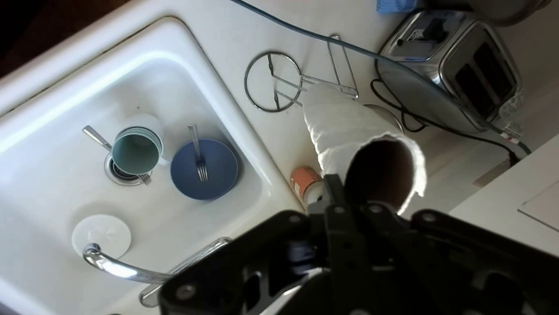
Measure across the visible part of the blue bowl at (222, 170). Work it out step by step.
Actual span: about 17.0 cm
Edges: (170, 169), (238, 169)
Apparent span = 238 - 170 = 68 px
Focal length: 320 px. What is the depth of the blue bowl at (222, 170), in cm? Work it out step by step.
Depth = focal length * actual span / apparent span = 320 * 17.0 / 68 = 80.0 cm
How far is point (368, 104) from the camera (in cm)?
77.1
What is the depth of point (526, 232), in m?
0.254
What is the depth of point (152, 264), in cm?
84.1
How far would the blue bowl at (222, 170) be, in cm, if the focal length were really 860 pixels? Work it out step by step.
Depth = focal length * actual span / apparent span = 860 * 17.0 / 68 = 215.0 cm
